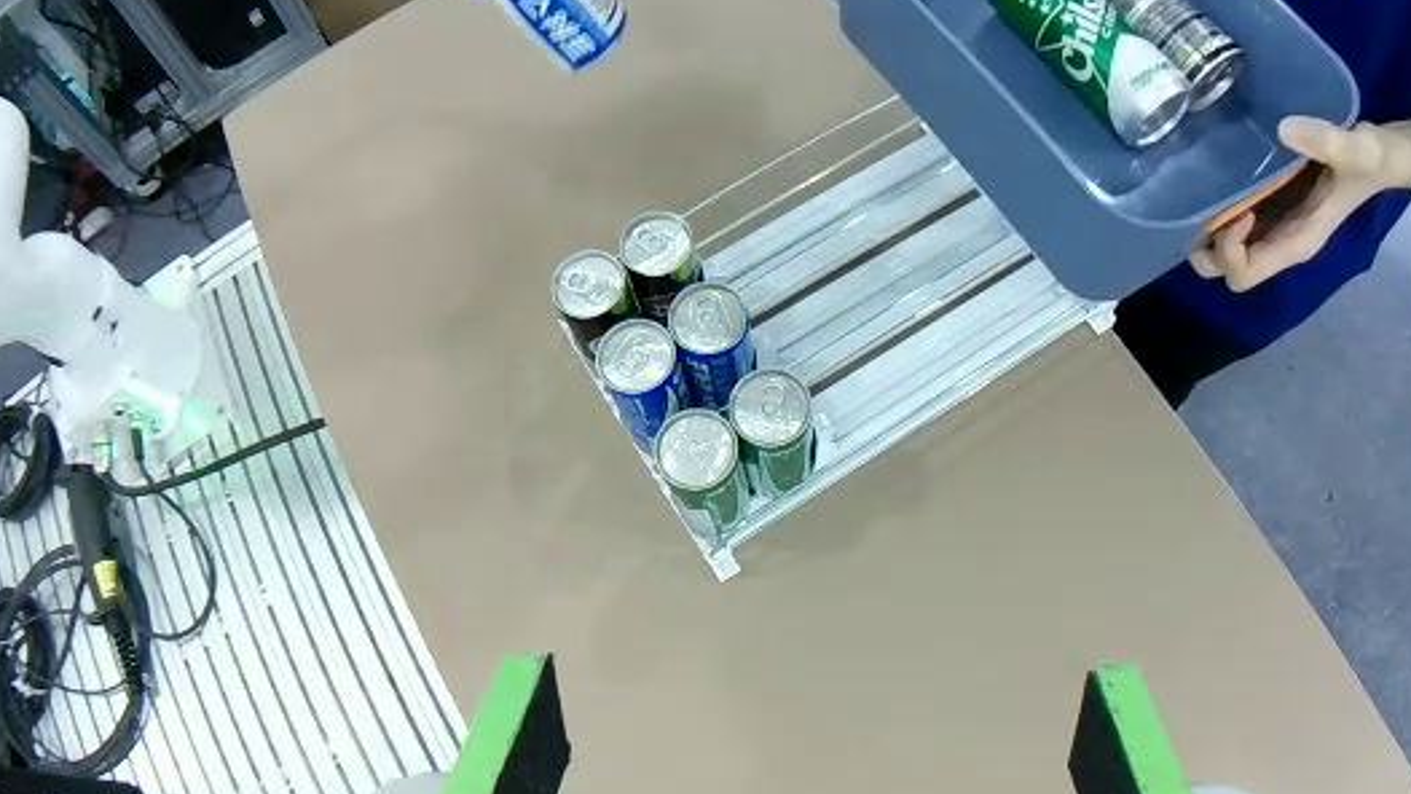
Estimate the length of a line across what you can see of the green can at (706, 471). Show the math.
Actual size ≈ 4.4 cm
Edges: (665, 480), (736, 466)
Size in pixels = √((736 − 665)² + (480 − 466)²) = 72 px
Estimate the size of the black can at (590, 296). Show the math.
Actual size ≈ 5.3 cm
Edges: (564, 321), (621, 268)
Size in pixels = √((621 − 564)² + (321 − 268)²) = 78 px
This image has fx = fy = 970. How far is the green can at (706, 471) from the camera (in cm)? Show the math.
Depth = focal length × actual size ÷ size in pixels = 970 × 4.4 ÷ 72 = 59.3 cm
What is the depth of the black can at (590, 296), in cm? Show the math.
Depth = focal length × actual size ÷ size in pixels = 970 × 5.3 ÷ 78 = 65.9 cm
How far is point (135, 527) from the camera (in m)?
0.856
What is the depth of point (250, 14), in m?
1.735
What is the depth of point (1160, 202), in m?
0.511
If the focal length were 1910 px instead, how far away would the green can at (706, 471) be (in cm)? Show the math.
Depth = focal length × actual size ÷ size in pixels = 1910 × 4.4 ÷ 72 = 116.7 cm
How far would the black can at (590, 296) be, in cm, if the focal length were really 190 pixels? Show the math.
Depth = focal length × actual size ÷ size in pixels = 190 × 5.3 ÷ 78 = 12.9 cm
